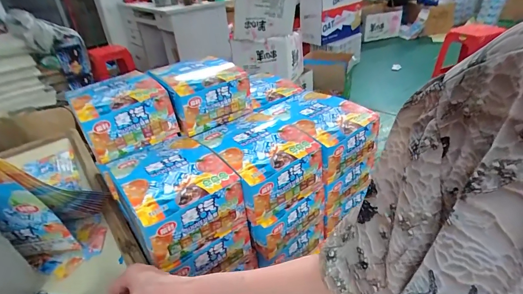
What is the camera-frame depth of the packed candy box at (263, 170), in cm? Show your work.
Edges: (241, 117), (299, 201)
True span across the line of sight ~ 19.3 cm
Apparent span = sqrt((299 - 241)**2 + (201 - 117)**2) = 102 px
Focal length ~ 310 px
Distance from the camera = focal length * true span / apparent span = 310 * 19.3 / 102 = 58.7 cm
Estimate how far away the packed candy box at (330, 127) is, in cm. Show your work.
Edges: (263, 111), (375, 151)
True span across the line of sight ~ 25.2 cm
Apparent span = sqrt((375 - 263)**2 + (151 - 111)**2) = 119 px
Distance from the camera = focal length * true span / apparent span = 310 * 25.2 / 119 = 65.6 cm
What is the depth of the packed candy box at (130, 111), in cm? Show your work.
Edges: (81, 130), (169, 96)
True span across the line of sight ~ 18.7 cm
Apparent span = sqrt((169 - 81)**2 + (130 - 96)**2) = 94 px
Distance from the camera = focal length * true span / apparent span = 310 * 18.7 / 94 = 61.7 cm
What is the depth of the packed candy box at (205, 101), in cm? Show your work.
Edges: (172, 104), (247, 73)
True span across the line of sight ~ 17.6 cm
Apparent span = sqrt((247 - 172)**2 + (104 - 73)**2) = 81 px
Distance from the camera = focal length * true span / apparent span = 310 * 17.6 / 81 = 67.4 cm
